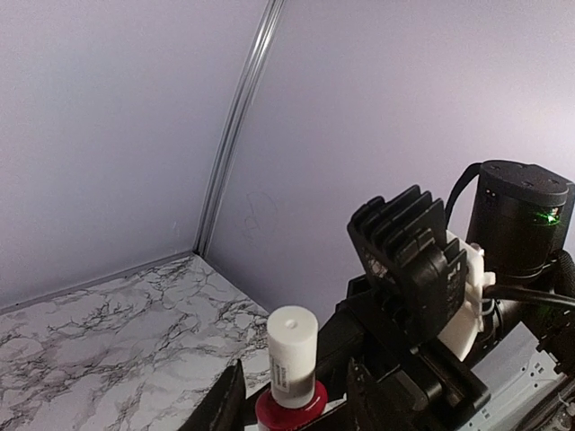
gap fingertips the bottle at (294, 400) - 0.013 m
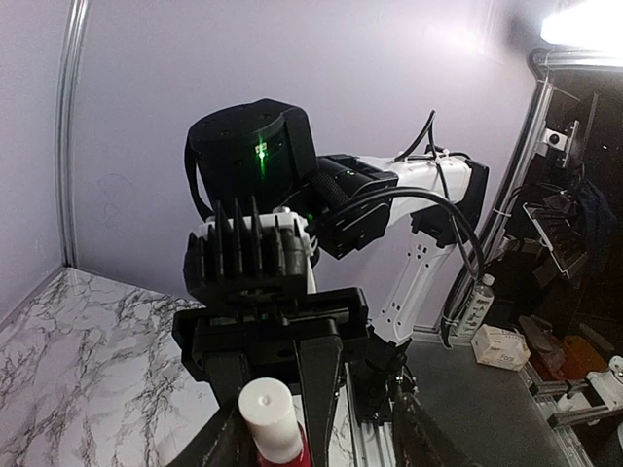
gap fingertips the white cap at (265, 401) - 0.021 m
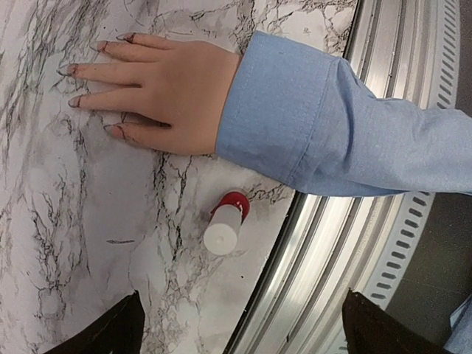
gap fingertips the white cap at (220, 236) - 0.033 m
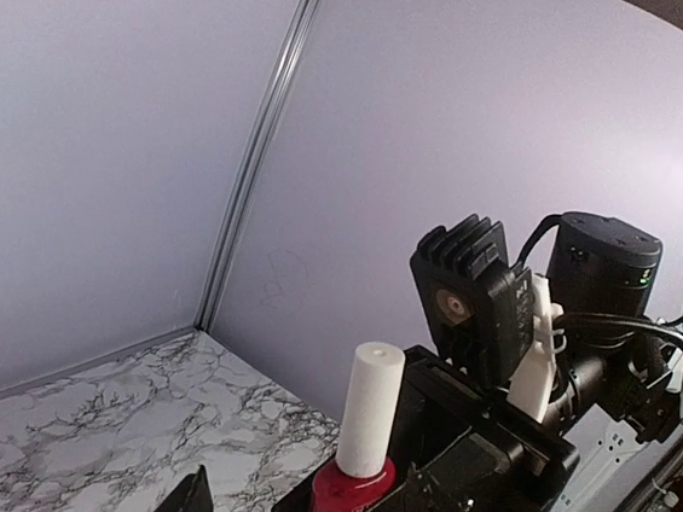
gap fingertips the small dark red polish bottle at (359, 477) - 0.038 m
